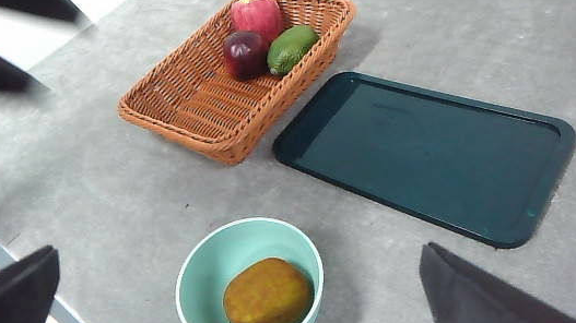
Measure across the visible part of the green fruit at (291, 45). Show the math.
True size ≈ 7.3 cm
Opposite edges: (269, 68), (310, 27)
Apparent size = √((310 − 269)² + (68 − 27)²) = 58 px
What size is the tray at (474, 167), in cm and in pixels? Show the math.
True size ≈ 26.6 cm
Opposite edges: (310, 101), (552, 192)
Apparent size = √((552 − 310)² + (192 − 101)²) = 259 px
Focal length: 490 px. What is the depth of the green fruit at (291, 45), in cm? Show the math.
Depth = focal length × true size / apparent size = 490 × 7.3 / 58 = 61.7 cm
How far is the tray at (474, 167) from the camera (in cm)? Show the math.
Depth = focal length × true size / apparent size = 490 × 26.6 / 259 = 50.3 cm
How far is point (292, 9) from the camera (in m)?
0.682
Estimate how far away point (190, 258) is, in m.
0.419
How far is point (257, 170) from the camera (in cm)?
54.7
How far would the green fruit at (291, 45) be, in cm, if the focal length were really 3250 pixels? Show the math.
Depth = focal length × true size / apparent size = 3250 × 7.3 / 58 = 409.1 cm
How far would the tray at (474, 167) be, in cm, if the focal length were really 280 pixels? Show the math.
Depth = focal length × true size / apparent size = 280 × 26.6 / 259 = 28.8 cm
